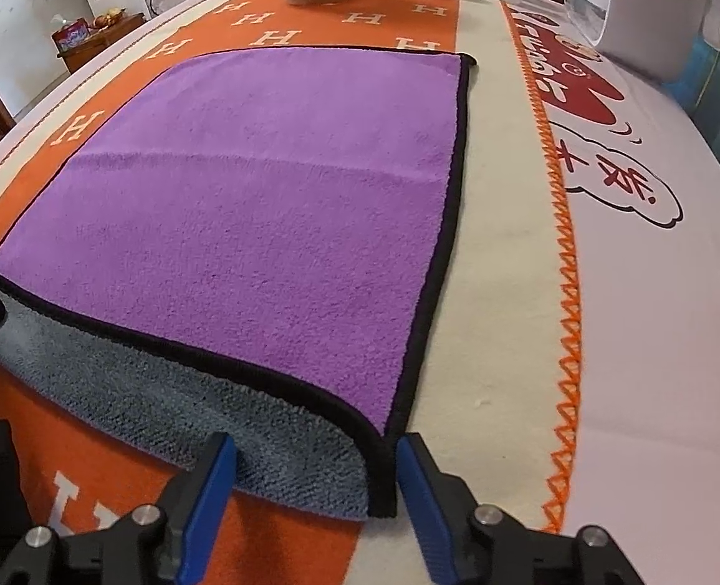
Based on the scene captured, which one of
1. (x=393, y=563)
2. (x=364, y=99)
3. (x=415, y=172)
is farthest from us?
(x=364, y=99)

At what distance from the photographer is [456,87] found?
0.845 feet

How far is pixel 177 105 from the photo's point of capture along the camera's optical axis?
0.255 metres

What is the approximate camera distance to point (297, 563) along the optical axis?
0.339ft

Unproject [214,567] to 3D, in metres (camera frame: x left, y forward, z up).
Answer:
(0.049, 0.100, -0.095)

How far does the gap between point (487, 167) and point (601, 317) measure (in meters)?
0.106

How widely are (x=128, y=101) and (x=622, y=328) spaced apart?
1.343 ft

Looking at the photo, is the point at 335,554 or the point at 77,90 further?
the point at 77,90

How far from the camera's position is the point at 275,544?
0.350 ft

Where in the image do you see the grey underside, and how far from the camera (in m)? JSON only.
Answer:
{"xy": [191, 405], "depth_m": 0.121}

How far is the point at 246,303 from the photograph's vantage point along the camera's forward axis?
6.06 inches

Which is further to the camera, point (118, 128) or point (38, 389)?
point (118, 128)

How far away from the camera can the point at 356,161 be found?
20.3cm

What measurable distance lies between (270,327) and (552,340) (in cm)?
12.0

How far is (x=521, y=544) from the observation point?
0.061 meters

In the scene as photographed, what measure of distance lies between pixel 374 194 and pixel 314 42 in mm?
250

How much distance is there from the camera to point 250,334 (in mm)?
146

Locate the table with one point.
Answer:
(689,298)

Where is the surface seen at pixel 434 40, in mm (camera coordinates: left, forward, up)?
(-84, 331, 265)
